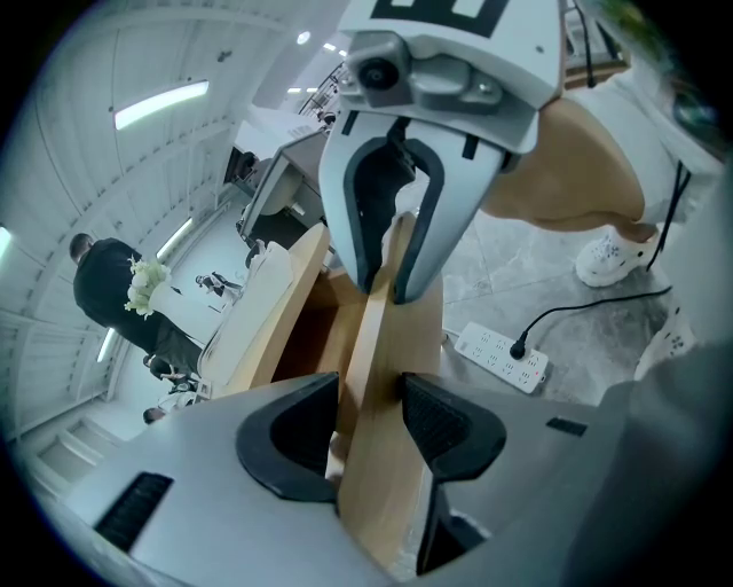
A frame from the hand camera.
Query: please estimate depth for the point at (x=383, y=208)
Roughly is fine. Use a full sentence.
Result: The camera sees the point at (x=383, y=208) at a depth of 12 centimeters.
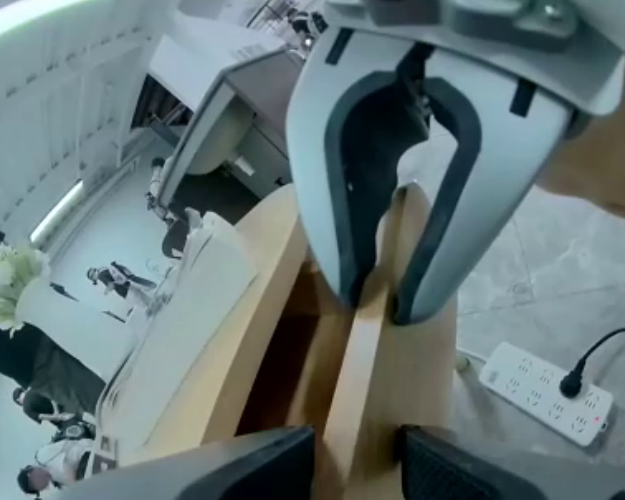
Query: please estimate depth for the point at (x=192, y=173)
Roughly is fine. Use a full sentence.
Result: The camera sees the point at (x=192, y=173) at a depth of 107 centimeters.
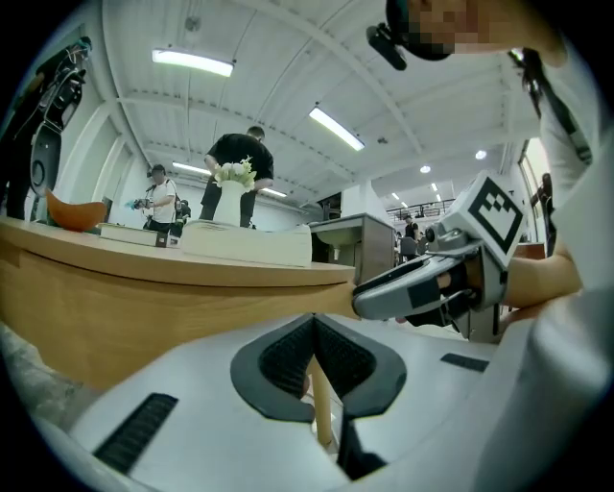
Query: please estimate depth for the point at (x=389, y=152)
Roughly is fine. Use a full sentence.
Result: The camera sees the point at (x=389, y=152) at a depth of 262 centimeters.
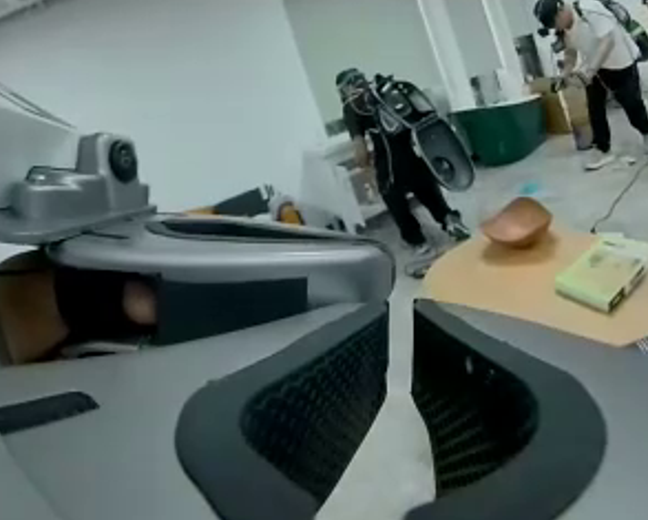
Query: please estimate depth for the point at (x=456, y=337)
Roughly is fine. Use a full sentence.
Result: The camera sees the point at (x=456, y=337) at a depth of 9 centimeters.
